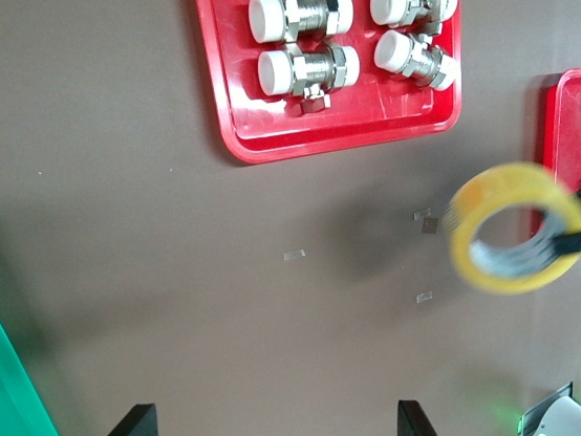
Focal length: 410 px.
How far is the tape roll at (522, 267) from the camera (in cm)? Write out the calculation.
Real size ≈ 13.4 cm
Edge pixels: (470, 180), (555, 279)
Size in pixels = √((555 - 470)² + (279 - 180)²) = 130 px
Distance = focal length × real size / size in pixels = 410 × 13.4 / 130 = 42.3 cm
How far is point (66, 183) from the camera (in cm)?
36.2
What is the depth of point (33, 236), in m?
0.358
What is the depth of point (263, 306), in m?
0.491
